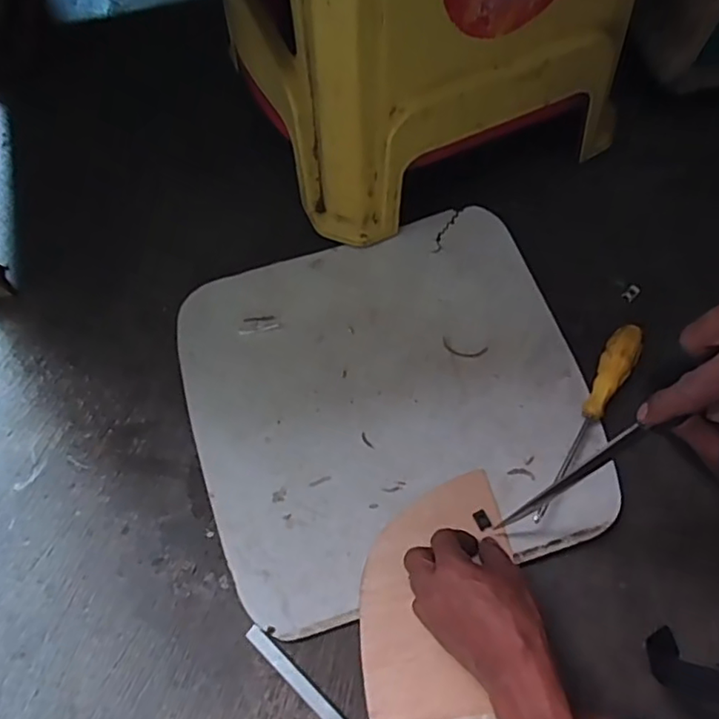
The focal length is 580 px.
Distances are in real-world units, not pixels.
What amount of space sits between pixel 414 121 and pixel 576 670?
0.500 metres

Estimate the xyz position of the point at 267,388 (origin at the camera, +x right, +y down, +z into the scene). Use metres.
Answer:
(-0.094, 0.029, 0.593)

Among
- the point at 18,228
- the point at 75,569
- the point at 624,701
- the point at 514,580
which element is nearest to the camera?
the point at 514,580

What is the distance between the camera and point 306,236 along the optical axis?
64.5 centimetres

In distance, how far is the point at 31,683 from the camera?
524 mm

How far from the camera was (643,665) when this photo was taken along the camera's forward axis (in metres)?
0.514

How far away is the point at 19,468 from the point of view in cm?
58.8

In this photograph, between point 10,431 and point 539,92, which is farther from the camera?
point 10,431

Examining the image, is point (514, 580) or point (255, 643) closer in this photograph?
point (514, 580)

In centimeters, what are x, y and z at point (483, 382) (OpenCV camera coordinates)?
(12.5, 2.4, 58.5)

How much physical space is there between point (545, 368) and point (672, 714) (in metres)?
0.318

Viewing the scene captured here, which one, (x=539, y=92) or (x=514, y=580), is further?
(x=539, y=92)

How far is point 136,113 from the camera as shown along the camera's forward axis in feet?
2.517

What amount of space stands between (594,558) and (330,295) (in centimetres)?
36.2

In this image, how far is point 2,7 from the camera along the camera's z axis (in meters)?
0.697

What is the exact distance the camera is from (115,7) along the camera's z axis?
77.4 centimetres

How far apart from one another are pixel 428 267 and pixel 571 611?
0.361m

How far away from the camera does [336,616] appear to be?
0.526m

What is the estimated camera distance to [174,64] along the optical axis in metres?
0.774

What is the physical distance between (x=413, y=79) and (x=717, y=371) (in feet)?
1.063

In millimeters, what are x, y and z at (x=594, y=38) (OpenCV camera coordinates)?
(208, -285, 516)

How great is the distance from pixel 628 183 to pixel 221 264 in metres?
0.484

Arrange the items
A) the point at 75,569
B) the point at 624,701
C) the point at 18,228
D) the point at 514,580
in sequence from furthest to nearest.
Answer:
1. the point at 18,228
2. the point at 75,569
3. the point at 624,701
4. the point at 514,580
